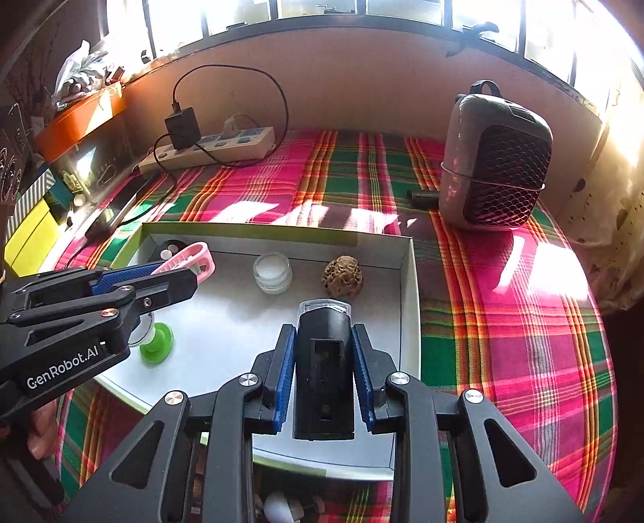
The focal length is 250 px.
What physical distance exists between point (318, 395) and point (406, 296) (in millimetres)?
91

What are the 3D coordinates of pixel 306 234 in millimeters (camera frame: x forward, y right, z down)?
(174, -10, -25)

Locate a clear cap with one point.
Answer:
(325,303)

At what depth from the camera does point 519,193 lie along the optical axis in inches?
6.41

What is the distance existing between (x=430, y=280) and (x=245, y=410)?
6.45 inches

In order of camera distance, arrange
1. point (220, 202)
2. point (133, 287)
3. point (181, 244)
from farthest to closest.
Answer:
point (220, 202)
point (181, 244)
point (133, 287)

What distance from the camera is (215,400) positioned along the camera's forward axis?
6.6 centimetres

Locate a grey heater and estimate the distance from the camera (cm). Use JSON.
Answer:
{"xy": [495, 164], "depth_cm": 15.0}

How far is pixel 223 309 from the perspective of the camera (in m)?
0.17

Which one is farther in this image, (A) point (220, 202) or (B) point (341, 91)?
(B) point (341, 91)

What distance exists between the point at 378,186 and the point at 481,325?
0.19 m

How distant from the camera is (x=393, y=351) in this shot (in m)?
0.15

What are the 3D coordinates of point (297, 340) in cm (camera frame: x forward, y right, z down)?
(11.1, -1.1, 3.3)

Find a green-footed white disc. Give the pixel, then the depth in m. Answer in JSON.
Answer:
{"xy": [157, 342], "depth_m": 0.144}

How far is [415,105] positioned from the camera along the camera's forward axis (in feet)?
1.06

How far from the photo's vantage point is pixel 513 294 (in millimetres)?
167

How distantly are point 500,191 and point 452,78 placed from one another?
0.26 metres

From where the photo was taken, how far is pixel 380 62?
0.910ft

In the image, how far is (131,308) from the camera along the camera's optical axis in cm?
8.2

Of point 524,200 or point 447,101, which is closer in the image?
point 524,200
